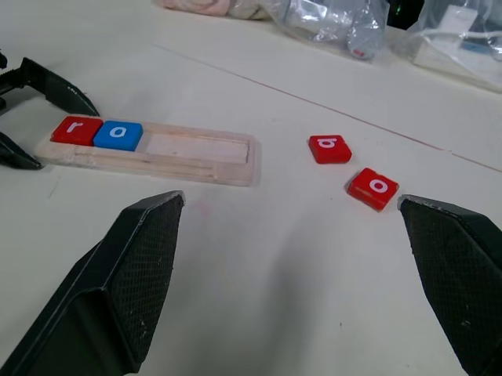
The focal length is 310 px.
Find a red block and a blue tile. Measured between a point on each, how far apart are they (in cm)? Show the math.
Red block: pixel (372, 188), depth ≈ 24.2 cm
Blue tile: pixel (115, 135), depth ≈ 25.1 cm
Difference across the image ≈ 20.9 cm
Depth difference = 25.1 − 24.2 = 0.9 cm
Distance = √(difference across the image² + depth difference²) = √(20.9² + 0.9²) = 20.9 cm
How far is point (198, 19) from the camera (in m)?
0.51
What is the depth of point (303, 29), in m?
0.46
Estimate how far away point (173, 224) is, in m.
0.10
